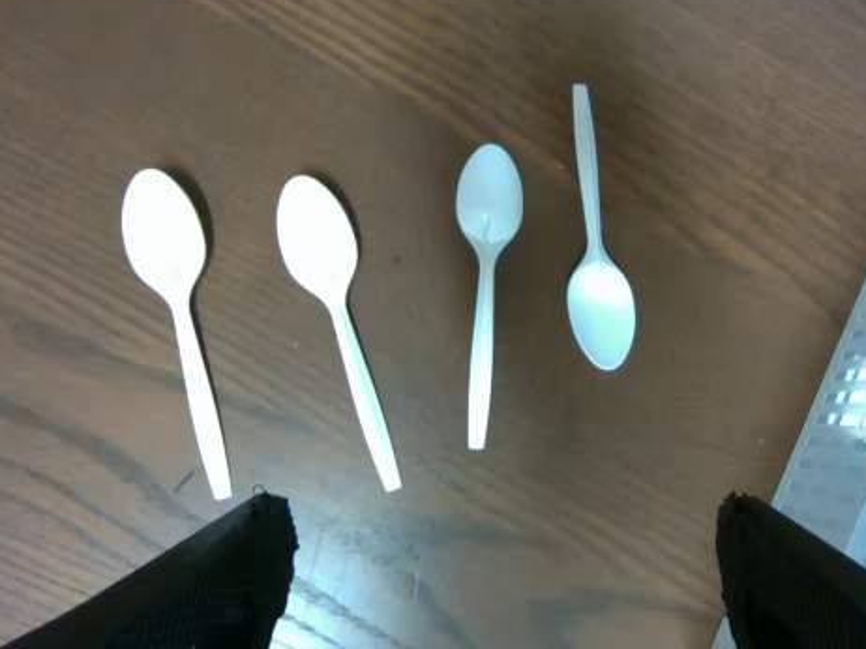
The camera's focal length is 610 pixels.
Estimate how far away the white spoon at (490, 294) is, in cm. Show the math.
Physical size ≈ 14.3 cm
Edges: (490, 145), (490, 400)
Size in pixels = 400 − 145 = 255 px
Distance = focal length × physical size / size in pixels = 610 × 14.3 / 255 = 34.2 cm
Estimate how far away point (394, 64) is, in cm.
34.7
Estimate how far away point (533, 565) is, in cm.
32.1
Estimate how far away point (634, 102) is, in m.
0.36
